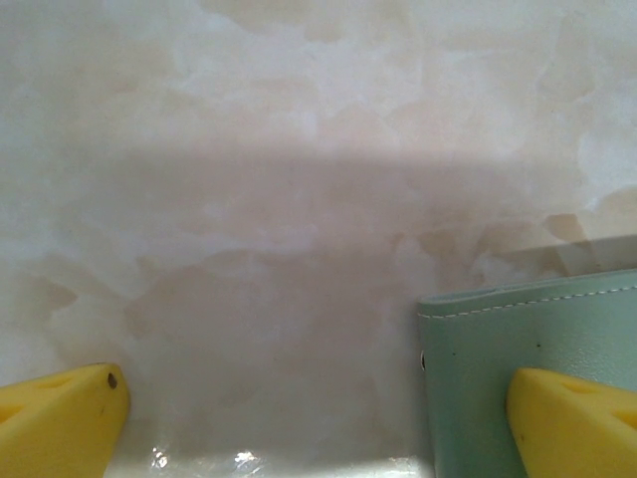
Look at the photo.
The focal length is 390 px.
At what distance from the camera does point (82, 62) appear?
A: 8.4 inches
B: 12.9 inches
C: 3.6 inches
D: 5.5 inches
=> C
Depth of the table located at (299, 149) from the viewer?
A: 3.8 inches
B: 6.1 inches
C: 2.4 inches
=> A
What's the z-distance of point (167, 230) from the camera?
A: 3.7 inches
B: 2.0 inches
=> A
